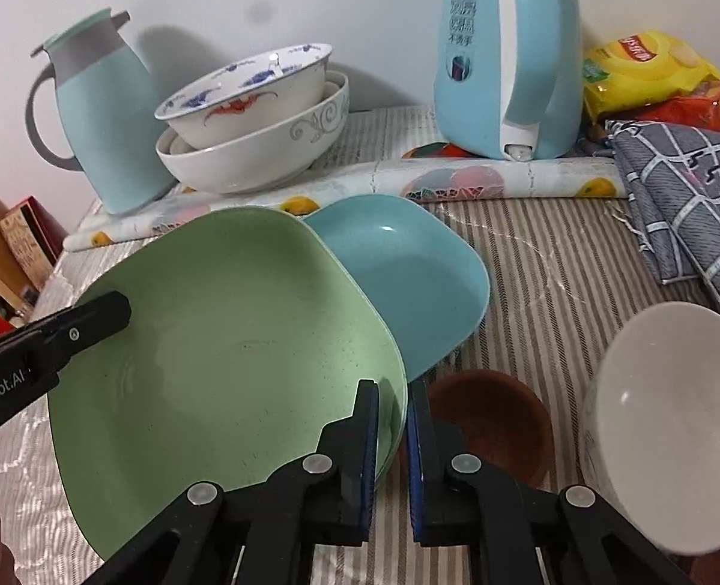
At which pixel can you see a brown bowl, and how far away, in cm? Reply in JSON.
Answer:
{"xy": [495, 417], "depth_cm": 16.7}

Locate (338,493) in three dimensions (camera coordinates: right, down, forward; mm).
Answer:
(-5, 43, 70)

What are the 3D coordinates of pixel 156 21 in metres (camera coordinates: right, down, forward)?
(-0.258, -0.329, 0.310)

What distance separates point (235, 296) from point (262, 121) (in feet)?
0.559

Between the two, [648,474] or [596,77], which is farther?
[596,77]

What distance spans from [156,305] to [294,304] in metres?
0.073

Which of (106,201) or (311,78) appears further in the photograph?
(106,201)

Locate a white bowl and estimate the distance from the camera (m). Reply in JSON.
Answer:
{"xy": [684, 417], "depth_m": 0.149}

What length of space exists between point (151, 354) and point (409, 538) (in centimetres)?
15.8

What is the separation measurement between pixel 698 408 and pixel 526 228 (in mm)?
182

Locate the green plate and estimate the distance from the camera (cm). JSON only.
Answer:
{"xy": [227, 344], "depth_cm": 16.6}

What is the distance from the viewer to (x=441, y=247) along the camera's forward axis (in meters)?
0.233

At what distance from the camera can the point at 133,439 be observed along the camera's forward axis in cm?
13.9

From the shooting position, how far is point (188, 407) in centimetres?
15.7

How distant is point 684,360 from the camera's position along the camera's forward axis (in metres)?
0.141

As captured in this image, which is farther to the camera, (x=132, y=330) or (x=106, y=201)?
(x=106, y=201)

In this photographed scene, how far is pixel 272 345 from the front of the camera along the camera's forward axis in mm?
162

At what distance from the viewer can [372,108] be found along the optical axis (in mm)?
414

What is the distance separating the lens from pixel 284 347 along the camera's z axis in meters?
0.159

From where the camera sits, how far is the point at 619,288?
0.211m

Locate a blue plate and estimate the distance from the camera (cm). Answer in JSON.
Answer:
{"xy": [414, 273], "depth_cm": 23.8}
